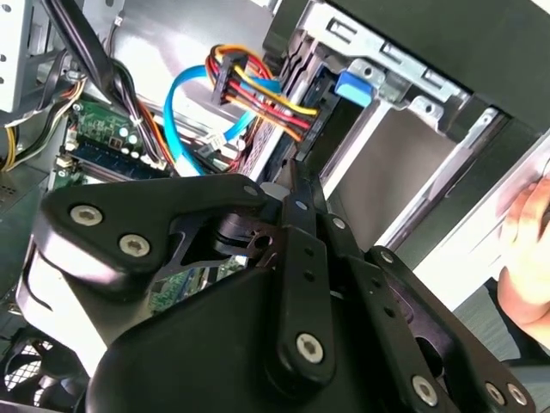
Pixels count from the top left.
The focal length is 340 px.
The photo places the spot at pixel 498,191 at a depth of 37.1 centimetres.
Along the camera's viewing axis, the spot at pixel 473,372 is 8.3 centimetres out.
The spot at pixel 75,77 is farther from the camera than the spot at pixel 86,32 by 8.2 centimetres.
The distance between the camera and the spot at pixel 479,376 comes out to 8.2 centimetres.
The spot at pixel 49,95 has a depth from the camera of 22.9 centimetres.
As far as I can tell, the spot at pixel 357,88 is 15.0 centimetres from the camera.
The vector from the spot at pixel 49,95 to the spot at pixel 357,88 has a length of 20.7 centimetres.
